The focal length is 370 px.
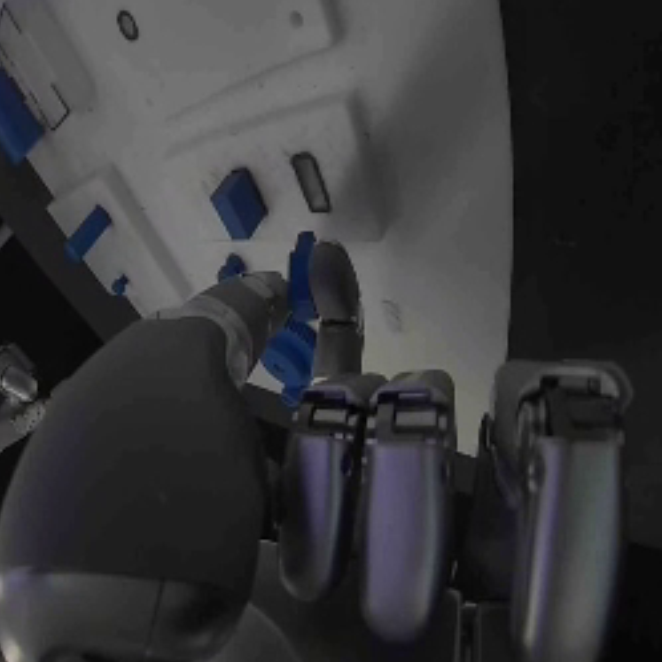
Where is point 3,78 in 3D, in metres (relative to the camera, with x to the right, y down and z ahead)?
(-0.235, -0.157, 0.171)

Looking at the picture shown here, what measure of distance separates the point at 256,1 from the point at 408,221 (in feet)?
0.29

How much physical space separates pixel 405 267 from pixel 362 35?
85mm

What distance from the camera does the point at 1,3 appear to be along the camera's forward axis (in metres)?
0.13

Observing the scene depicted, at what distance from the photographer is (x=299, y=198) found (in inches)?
6.12

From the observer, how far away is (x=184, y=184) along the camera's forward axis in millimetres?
181

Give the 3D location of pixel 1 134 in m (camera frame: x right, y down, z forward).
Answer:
(-0.241, -0.124, 0.181)

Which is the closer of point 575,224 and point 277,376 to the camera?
point 575,224

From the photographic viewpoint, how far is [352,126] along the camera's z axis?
0.396 ft

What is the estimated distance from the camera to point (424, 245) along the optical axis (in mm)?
154

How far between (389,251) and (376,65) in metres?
0.07

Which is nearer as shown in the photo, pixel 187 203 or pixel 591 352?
pixel 591 352

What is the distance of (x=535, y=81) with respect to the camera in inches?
3.66

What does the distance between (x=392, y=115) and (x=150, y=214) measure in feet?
0.62

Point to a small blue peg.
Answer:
(304, 269)

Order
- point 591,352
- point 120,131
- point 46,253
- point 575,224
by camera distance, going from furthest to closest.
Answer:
point 46,253 > point 120,131 > point 591,352 > point 575,224

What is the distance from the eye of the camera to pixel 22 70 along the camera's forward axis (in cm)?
14.9

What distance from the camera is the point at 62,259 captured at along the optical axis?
17.59 inches
